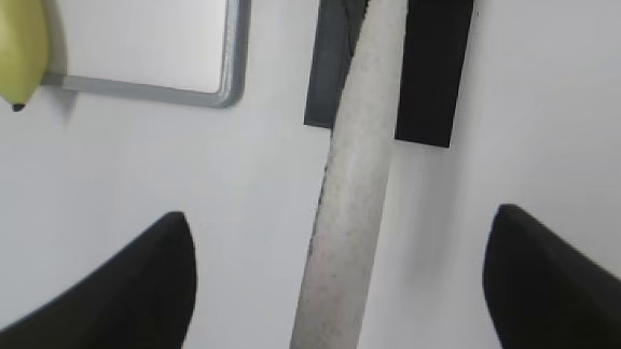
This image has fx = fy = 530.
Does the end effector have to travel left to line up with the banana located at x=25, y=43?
yes

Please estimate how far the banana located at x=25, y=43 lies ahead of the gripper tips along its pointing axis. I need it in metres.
0.17 metres

